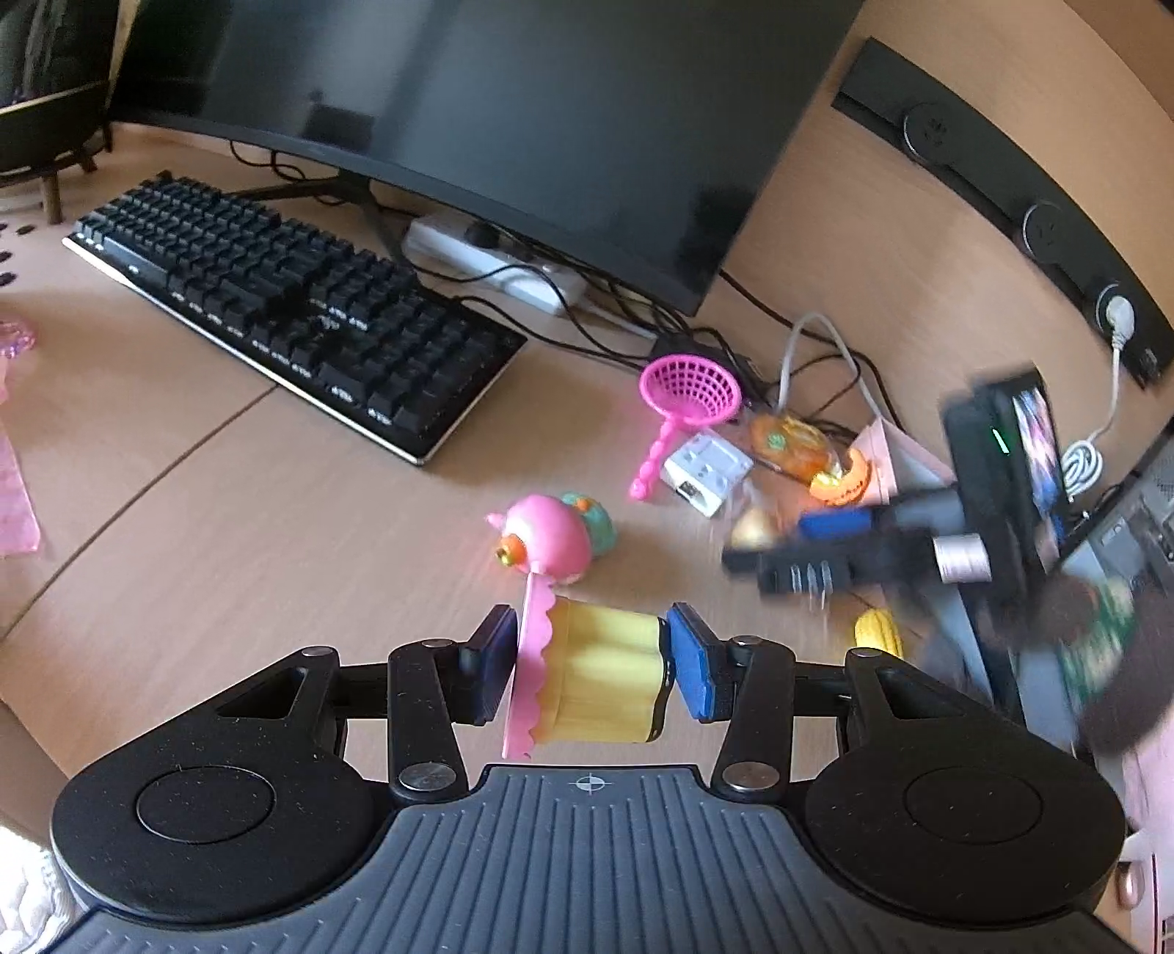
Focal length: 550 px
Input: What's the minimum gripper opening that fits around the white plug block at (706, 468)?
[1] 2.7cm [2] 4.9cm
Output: [2] 4.9cm
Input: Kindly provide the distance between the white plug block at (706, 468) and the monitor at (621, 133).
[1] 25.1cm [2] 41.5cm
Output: [1] 25.1cm
